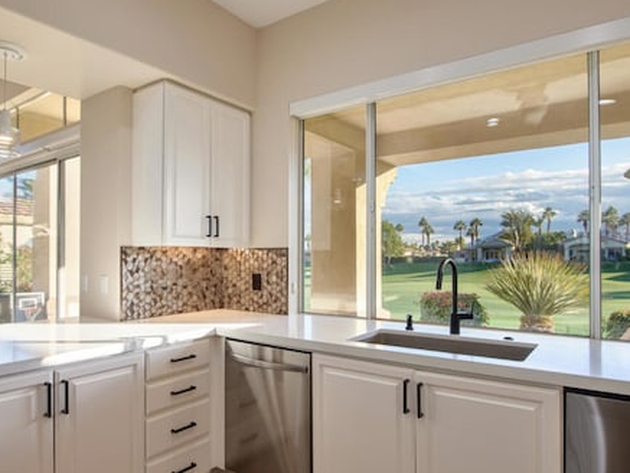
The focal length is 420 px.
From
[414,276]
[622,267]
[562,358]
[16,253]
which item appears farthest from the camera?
[16,253]

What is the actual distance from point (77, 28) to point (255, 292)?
6.49 feet

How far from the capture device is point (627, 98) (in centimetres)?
204

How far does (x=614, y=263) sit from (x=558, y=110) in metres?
0.82

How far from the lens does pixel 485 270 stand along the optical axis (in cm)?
240

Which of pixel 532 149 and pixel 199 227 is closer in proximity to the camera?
pixel 532 149

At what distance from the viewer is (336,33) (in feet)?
9.31

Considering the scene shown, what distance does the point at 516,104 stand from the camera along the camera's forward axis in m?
2.32

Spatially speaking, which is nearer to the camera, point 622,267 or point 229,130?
point 622,267

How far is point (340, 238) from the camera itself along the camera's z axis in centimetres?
293

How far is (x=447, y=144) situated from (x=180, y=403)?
6.93 feet

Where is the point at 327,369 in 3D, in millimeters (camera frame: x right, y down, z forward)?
(62, 645, 2033)

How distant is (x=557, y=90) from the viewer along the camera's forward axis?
2.20m

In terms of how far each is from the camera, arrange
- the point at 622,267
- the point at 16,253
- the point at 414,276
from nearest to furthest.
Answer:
the point at 622,267 < the point at 414,276 < the point at 16,253

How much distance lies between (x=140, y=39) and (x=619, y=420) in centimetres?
281

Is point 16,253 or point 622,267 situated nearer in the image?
point 622,267

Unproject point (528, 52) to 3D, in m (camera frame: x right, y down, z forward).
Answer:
(1.08, -0.93, 2.18)

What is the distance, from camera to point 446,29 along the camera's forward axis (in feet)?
7.92

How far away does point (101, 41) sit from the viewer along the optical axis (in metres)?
2.19

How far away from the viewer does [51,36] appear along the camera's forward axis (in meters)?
2.07

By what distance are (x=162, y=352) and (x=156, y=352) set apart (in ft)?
0.11

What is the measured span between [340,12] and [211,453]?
113 inches

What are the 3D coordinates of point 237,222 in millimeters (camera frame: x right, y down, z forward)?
(-575, -99, 3114)
